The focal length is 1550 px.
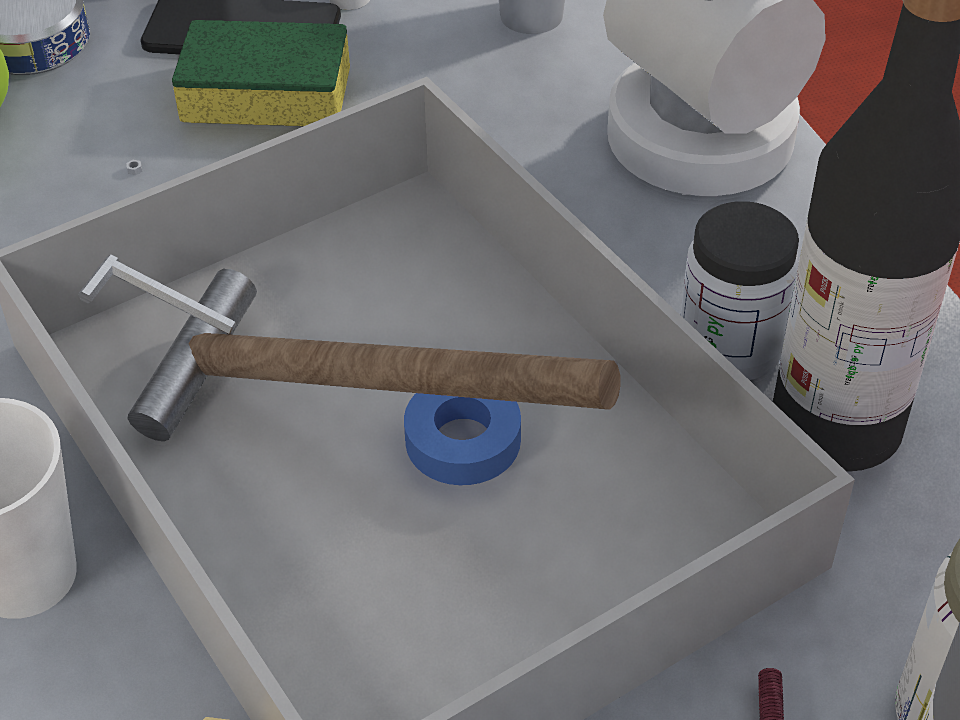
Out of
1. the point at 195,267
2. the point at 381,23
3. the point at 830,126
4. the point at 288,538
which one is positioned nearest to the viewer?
the point at 288,538

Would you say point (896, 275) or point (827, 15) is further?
point (827, 15)

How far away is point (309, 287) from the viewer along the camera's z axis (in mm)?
974

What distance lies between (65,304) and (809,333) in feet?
1.451

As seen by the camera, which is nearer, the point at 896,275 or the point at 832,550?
the point at 896,275

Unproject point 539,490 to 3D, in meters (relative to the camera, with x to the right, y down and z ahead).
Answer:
(0.033, 0.072, 0.861)

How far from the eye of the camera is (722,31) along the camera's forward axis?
943mm

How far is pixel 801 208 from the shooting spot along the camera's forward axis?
40.28 inches

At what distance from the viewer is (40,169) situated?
3.476ft

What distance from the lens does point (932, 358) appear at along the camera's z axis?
0.930 m

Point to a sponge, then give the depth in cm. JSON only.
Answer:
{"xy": [261, 72], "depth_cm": 107.0}

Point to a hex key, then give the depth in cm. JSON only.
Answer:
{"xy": [154, 289], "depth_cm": 88.5}

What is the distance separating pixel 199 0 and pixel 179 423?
421 mm

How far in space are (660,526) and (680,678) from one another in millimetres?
93

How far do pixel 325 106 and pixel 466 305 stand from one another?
204 mm

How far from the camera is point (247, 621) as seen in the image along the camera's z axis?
0.805 meters

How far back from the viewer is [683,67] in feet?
3.177

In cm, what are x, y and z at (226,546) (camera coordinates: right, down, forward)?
(-13.7, 10.1, 83.8)

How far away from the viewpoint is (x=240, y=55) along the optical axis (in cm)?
108.3
